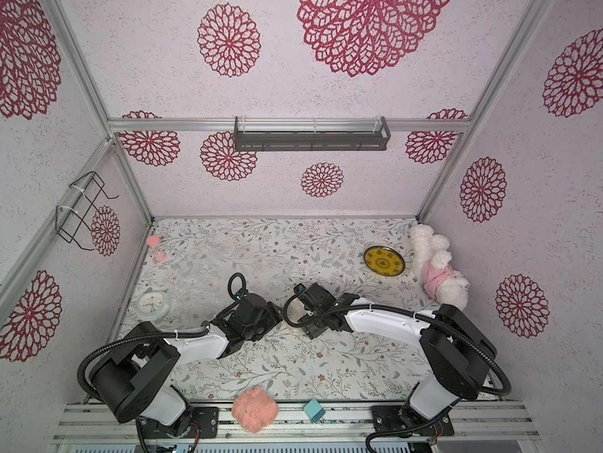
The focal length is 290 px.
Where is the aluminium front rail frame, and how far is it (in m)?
(83, 422), 0.771 m
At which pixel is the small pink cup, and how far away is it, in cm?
(160, 255), 108.3 cm
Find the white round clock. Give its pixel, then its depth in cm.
(153, 305), 94.5 cm
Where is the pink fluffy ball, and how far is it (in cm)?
(255, 409), 72.3 cm
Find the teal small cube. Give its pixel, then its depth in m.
(314, 410), 0.760 m
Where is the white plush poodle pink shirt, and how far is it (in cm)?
(432, 257), 93.8 cm
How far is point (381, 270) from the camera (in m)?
1.049
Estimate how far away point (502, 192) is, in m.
0.856
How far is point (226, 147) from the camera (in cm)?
102.9
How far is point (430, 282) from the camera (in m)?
0.952
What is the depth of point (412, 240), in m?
1.058
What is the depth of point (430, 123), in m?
0.948
